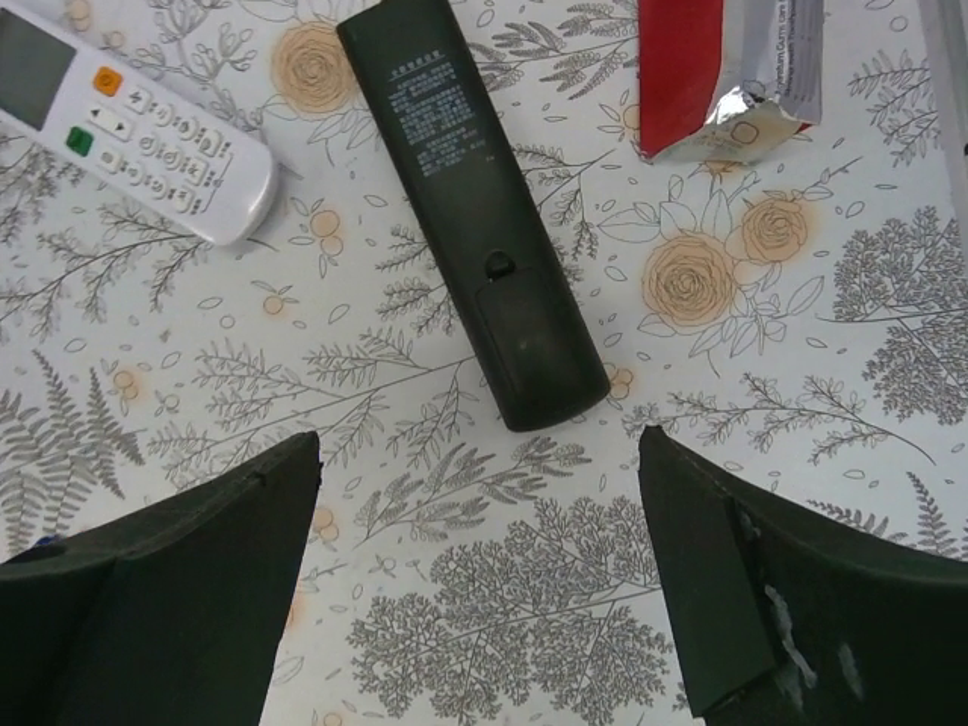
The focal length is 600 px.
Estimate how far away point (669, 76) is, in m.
0.225
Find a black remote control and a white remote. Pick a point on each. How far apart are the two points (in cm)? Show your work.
Black remote control: pixel (409, 52), depth ≈ 23.2 cm
White remote: pixel (71, 99), depth ≈ 23.6 cm
Offset across the image ≈ 13.7 cm
Depth offset = 23.6 - 23.2 = 0.4 cm
Total distance = √(offset across the image² + depth offset²) = √(13.7² + 0.4²) = 13.7 cm
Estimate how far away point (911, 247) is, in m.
0.243
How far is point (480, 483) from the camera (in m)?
0.261
